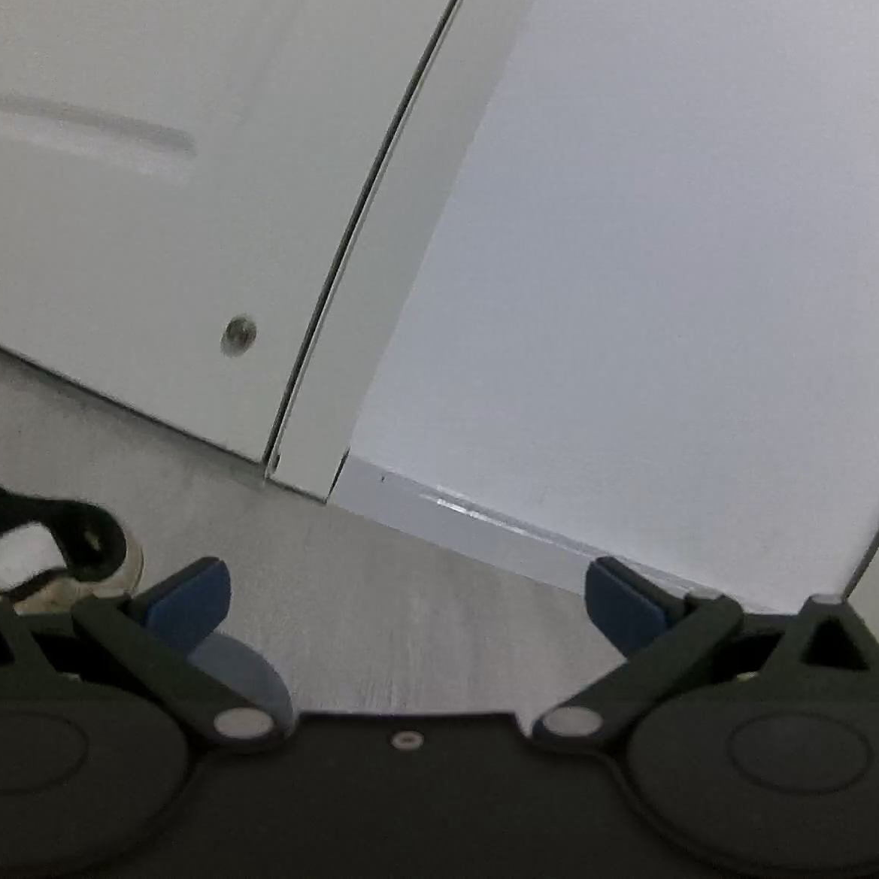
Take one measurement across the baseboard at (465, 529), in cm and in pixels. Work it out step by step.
Actual size ~ 5.7 cm
Edge pixels: (457, 552), (475, 505)
Size in the image = sqrt((475 - 457)**2 + (552 - 505)**2) = 50 px
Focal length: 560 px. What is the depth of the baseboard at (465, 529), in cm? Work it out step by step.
Depth = focal length * actual size / size in the image = 560 * 5.7 / 50 = 63.8 cm
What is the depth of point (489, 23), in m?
0.462
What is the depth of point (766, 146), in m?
0.483
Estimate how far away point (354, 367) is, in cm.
56.7
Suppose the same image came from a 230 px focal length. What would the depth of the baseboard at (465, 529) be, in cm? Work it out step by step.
Depth = focal length * actual size / size in the image = 230 * 5.7 / 50 = 26.2 cm
